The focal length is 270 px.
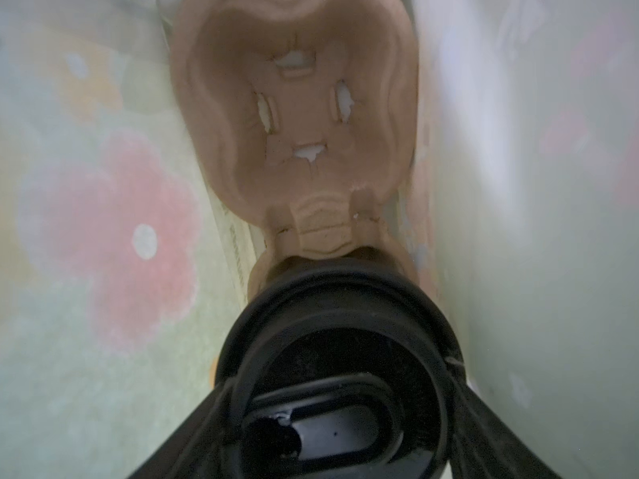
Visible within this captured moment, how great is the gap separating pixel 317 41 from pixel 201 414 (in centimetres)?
14.5

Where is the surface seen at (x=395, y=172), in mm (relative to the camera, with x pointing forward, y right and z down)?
(132, 39, -31)

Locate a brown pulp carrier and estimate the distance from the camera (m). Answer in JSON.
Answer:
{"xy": [297, 124], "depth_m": 0.148}

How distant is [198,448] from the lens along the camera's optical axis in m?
0.070

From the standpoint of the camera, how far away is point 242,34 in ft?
0.391

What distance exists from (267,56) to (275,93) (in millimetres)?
16

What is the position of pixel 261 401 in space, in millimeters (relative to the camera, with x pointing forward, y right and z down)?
(76, -15, 41)

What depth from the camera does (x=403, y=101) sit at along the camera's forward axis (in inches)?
4.72

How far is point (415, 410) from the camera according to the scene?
0.075m

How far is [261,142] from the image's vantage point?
14.7cm

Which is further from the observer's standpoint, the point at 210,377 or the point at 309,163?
the point at 210,377

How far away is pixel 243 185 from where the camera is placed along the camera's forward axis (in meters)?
0.142

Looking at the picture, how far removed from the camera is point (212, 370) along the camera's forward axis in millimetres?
179

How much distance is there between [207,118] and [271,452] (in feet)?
0.412

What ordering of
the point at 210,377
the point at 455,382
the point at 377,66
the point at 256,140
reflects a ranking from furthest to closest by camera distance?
the point at 210,377 → the point at 256,140 → the point at 377,66 → the point at 455,382

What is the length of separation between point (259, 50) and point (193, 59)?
32 millimetres

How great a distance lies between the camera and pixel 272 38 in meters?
0.124

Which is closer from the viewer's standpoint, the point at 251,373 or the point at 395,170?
the point at 251,373
